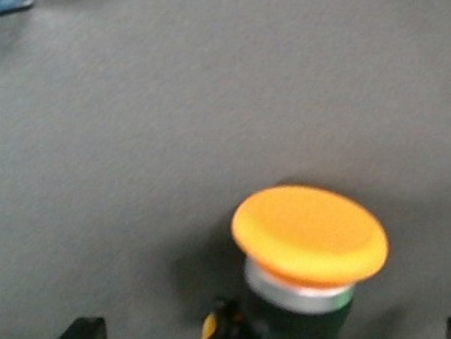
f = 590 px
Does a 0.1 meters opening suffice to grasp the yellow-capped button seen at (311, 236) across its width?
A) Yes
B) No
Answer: A) Yes
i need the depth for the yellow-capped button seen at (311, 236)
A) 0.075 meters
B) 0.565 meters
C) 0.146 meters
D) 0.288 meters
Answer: C) 0.146 meters
